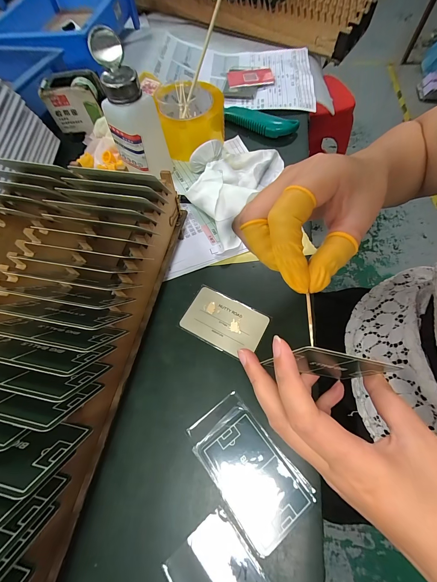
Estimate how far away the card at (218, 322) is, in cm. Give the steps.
Opposite edges: (190, 304), (260, 340)
True size ≈ 8.6 cm
Apparent size = √((260 - 190)² + (340 - 304)²) = 79 px
Focal length ≈ 250 px
Depth = focal length · true size / apparent size = 250 · 8.6 / 79 = 27.2 cm
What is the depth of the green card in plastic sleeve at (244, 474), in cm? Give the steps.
Opposite edges: (199, 418), (291, 530)
True size ≈ 12.2 cm
Apparent size = √((291 - 199)² + (530 - 418)²) = 145 px
Depth = focal length · true size / apparent size = 250 · 12.2 / 145 = 21.0 cm
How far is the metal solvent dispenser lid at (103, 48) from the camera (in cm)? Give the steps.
Opposite edges: (105, 25), (105, 69)
True size ≈ 4.6 cm
Apparent size = 69 - 25 = 44 px
Depth = focal length · true size / apparent size = 250 · 4.6 / 44 = 26.1 cm
